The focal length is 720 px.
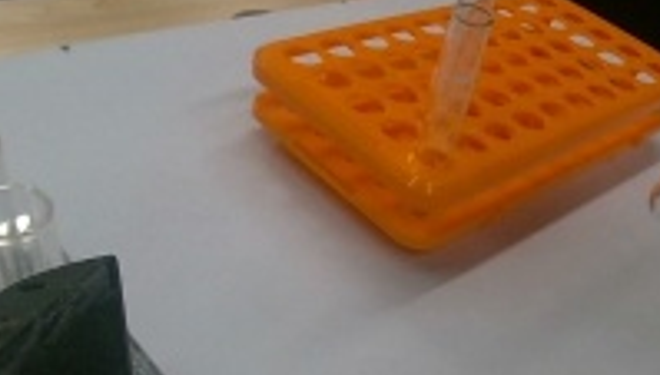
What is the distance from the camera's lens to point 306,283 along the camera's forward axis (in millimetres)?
301

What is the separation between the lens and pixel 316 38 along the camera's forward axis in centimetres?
36.8

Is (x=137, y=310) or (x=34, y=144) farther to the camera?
(x=34, y=144)

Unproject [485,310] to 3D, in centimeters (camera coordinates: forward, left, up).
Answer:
(30.4, -6.8, -5.3)

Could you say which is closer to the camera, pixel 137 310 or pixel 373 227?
pixel 137 310

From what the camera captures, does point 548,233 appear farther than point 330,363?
Yes

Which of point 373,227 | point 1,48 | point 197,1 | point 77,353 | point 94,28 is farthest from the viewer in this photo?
point 197,1

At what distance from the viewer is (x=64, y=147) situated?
34.7 centimetres

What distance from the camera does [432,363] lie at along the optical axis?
27.5 cm

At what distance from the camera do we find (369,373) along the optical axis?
267 millimetres

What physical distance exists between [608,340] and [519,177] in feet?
0.302

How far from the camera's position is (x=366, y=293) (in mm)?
302

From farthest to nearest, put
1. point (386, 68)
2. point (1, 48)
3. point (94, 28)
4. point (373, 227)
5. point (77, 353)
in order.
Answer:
point (94, 28)
point (1, 48)
point (386, 68)
point (373, 227)
point (77, 353)

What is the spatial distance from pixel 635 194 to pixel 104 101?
289 millimetres

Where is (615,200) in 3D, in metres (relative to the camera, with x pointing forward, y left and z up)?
(0.389, -0.159, -0.007)

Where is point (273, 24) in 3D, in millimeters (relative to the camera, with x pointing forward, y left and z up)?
(481, 34, 102)

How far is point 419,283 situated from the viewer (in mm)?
311

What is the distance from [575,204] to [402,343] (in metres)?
0.152

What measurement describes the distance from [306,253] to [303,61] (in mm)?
97

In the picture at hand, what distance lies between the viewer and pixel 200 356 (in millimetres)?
263

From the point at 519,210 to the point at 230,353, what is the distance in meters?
0.176

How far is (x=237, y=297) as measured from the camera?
0.950 ft

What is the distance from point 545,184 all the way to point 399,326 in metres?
0.124
